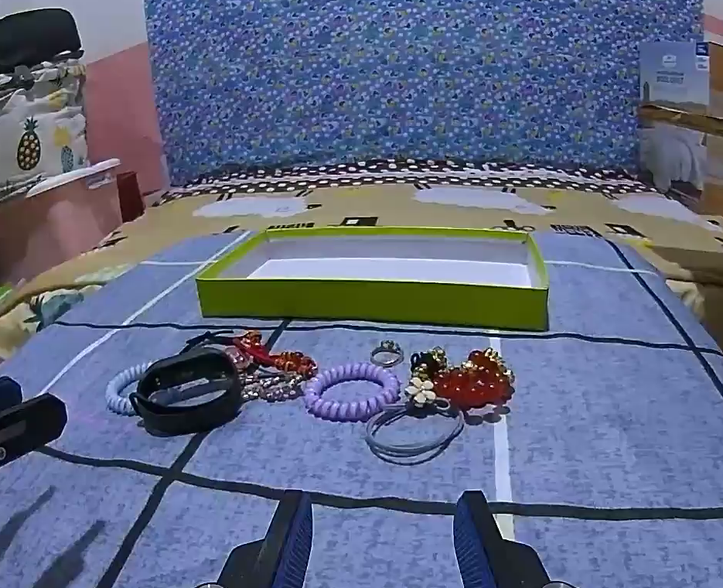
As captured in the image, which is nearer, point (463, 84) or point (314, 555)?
point (314, 555)

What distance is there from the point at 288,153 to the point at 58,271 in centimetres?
94.8

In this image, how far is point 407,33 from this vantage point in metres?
1.394

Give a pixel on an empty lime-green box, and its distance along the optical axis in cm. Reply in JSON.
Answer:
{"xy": [376, 304], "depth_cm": 35.1}

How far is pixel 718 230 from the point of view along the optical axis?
3.036ft

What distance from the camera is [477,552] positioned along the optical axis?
8.6 cm

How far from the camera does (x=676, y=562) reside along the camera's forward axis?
13.6 centimetres

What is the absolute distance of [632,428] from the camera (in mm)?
218

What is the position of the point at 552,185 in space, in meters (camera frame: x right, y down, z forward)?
(0.553, -0.339, 1.309)

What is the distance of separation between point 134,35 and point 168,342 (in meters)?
1.657

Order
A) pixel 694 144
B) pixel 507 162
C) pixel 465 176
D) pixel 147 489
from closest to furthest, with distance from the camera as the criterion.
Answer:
pixel 147 489
pixel 694 144
pixel 465 176
pixel 507 162

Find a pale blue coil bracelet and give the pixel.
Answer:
[126, 393]

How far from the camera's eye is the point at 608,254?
487mm

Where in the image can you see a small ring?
(387, 352)

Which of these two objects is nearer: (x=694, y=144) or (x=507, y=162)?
(x=694, y=144)

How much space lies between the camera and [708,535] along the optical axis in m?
0.144

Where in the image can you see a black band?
(186,393)

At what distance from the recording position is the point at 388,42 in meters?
1.412

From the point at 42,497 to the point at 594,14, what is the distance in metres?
1.786

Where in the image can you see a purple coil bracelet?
(352, 393)

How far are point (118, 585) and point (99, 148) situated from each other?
1.858 metres

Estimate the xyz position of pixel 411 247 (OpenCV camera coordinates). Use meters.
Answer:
(0.051, -0.047, 0.483)
